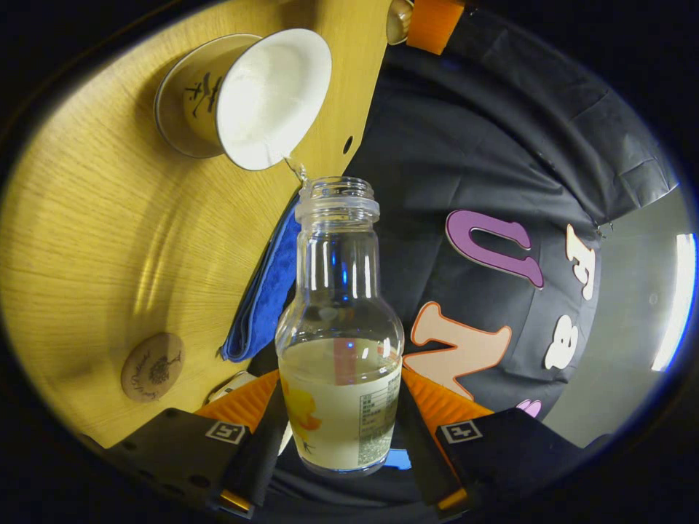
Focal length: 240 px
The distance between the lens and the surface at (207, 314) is 0.27 m.
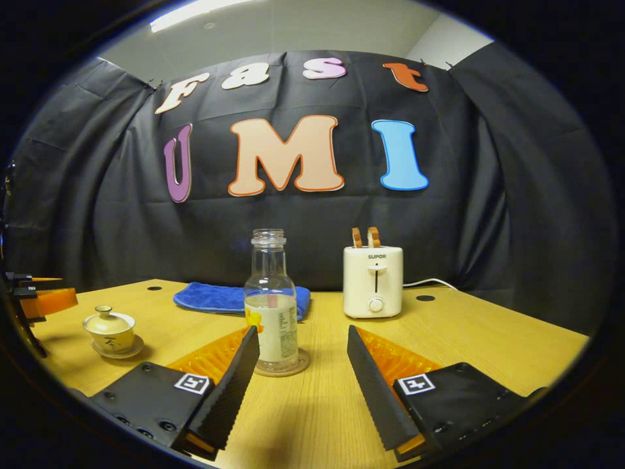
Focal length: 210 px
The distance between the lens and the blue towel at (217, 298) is 0.45 m.
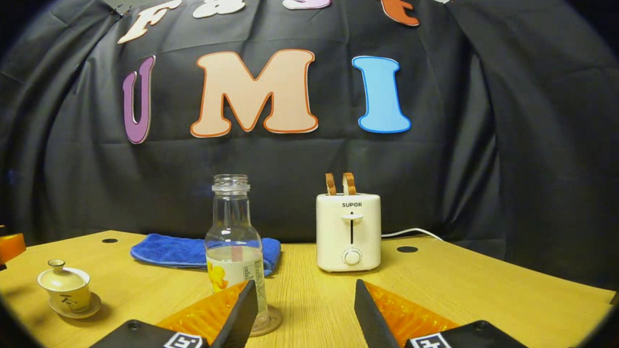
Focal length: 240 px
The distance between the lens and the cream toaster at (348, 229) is 0.39 m.
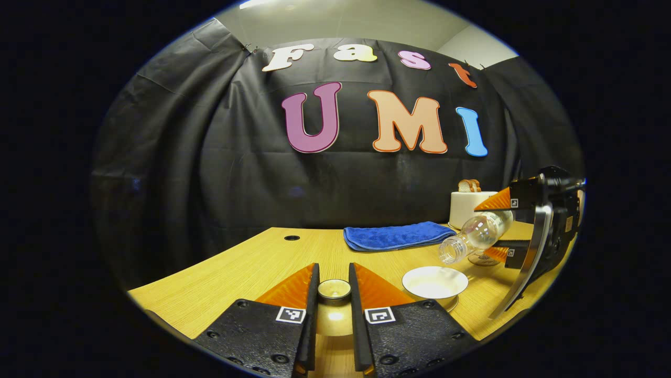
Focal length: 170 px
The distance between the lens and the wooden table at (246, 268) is 0.30 m.
